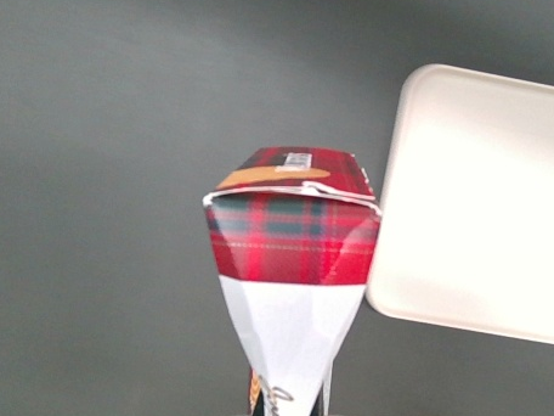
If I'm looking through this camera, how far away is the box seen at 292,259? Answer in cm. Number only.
11.2

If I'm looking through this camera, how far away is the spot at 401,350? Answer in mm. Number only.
506

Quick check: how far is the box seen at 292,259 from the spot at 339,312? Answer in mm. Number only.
18

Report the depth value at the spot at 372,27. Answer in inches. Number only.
18.9

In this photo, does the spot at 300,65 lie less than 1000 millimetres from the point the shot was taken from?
yes

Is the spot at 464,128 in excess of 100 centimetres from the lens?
no

